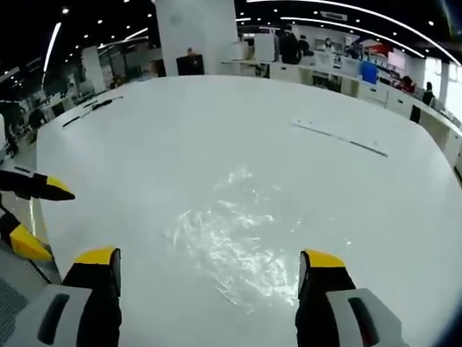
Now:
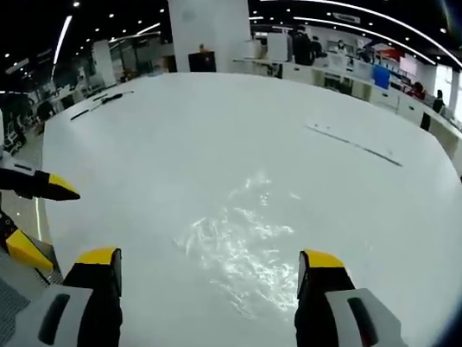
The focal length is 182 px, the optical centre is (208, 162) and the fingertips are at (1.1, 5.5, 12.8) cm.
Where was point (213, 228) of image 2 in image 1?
[198, 219]
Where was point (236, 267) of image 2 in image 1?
[220, 254]
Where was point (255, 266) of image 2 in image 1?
[237, 252]
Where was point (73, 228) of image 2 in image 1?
[70, 228]
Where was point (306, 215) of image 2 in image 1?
[288, 205]
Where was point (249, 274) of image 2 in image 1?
[232, 261]
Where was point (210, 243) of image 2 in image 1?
[195, 233]
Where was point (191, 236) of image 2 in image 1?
[177, 228]
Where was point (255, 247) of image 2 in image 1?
[237, 235]
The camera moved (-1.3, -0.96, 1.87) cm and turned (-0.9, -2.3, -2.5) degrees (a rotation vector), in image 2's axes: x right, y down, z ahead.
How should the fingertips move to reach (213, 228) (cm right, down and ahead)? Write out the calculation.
Same point in image 1: (198, 219)
Lens distortion: too large to triangulate
Estimated depth ~ 21.7 cm
Right of the camera ~ 0.6 cm
Down from the camera ~ 8.1 cm
Offset = (right, down, depth) - fingertips = (0.6, 8.1, 21.7) - (1.1, 5.5, 12.8) = (-0.5, 2.6, 8.9) cm
Between the fingers? no
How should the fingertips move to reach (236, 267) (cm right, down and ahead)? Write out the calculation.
Same point in image 1: (220, 254)
Lens distortion: too large to triangulate
Estimated depth ~ 17.1 cm
Right of the camera ~ 2.9 cm
Down from the camera ~ 11.2 cm
Offset = (right, down, depth) - fingertips = (2.9, 11.2, 17.1) - (1.1, 5.5, 12.8) = (1.8, 5.7, 4.3) cm
Between the fingers? no
